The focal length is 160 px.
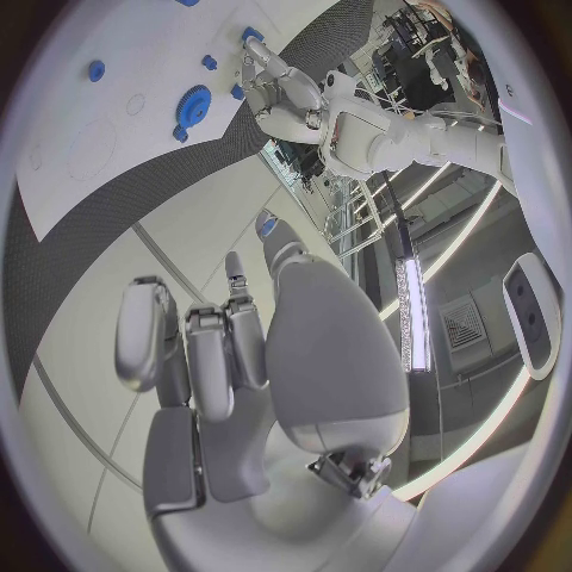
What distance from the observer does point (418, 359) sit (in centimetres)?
41.3

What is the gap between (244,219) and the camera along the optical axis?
1292mm

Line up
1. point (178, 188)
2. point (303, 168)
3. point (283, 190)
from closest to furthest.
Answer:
point (178, 188) → point (283, 190) → point (303, 168)

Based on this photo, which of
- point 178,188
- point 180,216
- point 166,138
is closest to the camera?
point 166,138

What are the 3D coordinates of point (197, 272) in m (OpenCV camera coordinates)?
(-0.589, -0.078, 1.049)

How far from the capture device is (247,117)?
334 millimetres

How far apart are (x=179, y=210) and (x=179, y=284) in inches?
15.38

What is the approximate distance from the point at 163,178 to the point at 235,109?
0.639 feet

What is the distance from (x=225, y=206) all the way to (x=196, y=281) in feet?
1.648

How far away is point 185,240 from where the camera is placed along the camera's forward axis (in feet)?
3.077

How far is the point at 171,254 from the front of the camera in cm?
86.9

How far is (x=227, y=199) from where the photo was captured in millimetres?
1127

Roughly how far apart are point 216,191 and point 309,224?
801mm

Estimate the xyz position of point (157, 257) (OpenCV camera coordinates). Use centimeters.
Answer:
(-75.3, -13.8, 81.6)

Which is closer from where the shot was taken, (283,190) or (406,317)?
(406,317)

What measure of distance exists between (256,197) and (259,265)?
0.481 meters

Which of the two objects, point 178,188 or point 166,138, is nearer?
point 166,138

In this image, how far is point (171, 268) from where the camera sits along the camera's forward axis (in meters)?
0.890

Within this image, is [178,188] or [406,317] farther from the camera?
[406,317]

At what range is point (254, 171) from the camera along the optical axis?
1226 millimetres

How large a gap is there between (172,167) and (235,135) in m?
0.210

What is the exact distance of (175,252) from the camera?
0.896 m

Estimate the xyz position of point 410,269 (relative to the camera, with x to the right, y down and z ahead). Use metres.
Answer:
(0.519, -0.052, 0.521)
